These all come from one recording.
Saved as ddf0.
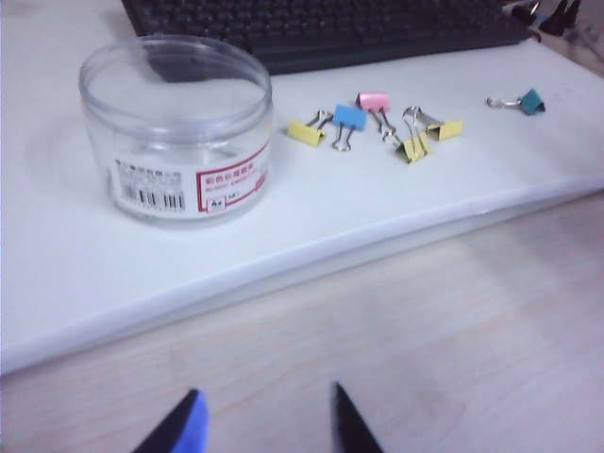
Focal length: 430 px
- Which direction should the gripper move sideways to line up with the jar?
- Left.
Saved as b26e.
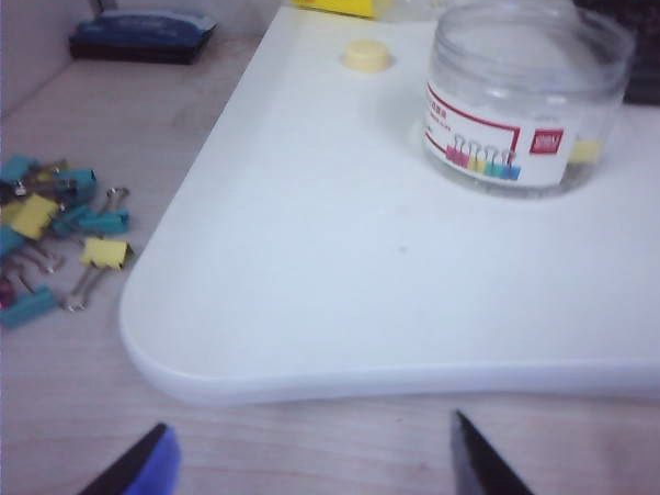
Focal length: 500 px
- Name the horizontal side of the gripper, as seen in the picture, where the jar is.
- Right.
